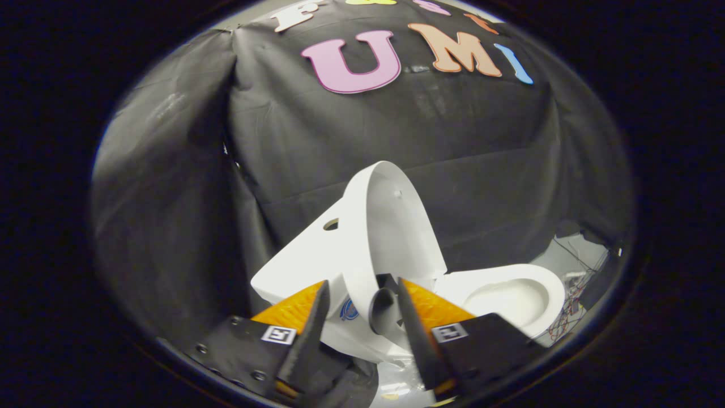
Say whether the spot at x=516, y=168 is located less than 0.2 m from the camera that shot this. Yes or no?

No.

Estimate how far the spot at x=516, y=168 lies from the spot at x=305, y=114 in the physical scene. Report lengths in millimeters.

833 mm.

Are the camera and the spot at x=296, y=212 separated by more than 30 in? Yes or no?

No.

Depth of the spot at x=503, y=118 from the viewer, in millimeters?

474 mm.

